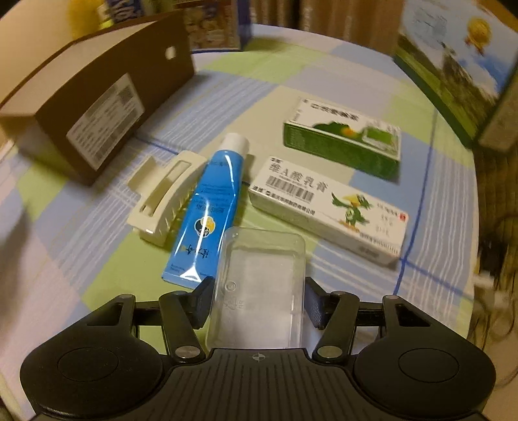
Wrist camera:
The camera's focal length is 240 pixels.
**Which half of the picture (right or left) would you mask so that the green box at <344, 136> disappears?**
right

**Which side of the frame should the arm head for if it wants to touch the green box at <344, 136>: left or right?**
right

